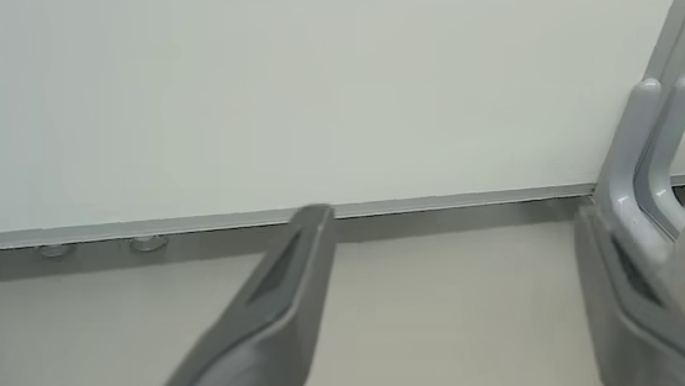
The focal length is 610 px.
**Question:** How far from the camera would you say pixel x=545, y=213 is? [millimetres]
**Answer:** About 824 mm.

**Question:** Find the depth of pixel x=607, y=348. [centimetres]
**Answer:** It's 8.1 cm away.

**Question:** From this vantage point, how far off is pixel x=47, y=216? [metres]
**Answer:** It's 0.606 m away.

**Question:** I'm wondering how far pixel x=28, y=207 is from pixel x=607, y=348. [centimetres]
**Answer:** About 60.7 cm.

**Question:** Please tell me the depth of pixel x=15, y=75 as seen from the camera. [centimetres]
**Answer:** 52.0 cm, roughly.

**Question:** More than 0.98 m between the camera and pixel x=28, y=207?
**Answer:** no

